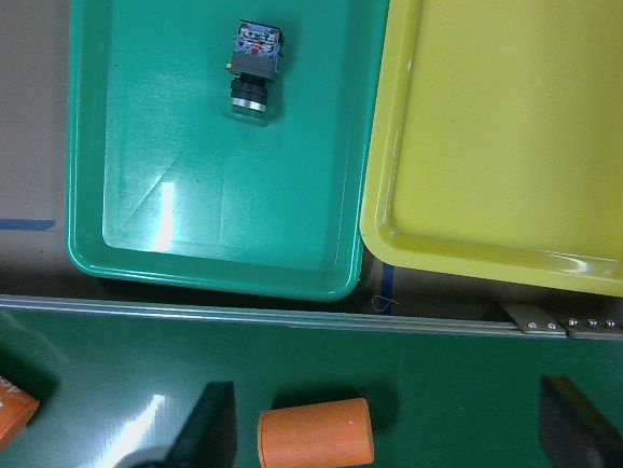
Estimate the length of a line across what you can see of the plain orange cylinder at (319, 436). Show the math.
Actual size ~ 8.3 cm
Edge pixels: (258, 445), (371, 430)
Size in pixels = sqrt((371 - 258)**2 + (445 - 430)**2) = 114 px
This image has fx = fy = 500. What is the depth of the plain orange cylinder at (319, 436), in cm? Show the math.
Depth = focal length * actual size / size in pixels = 500 * 8.3 / 114 = 36.4 cm
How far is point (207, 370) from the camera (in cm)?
38.8
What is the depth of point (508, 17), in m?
0.407
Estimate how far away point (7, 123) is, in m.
0.433
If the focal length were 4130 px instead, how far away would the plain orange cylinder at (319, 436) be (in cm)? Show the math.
Depth = focal length * actual size / size in pixels = 4130 * 8.3 / 114 = 300.7 cm
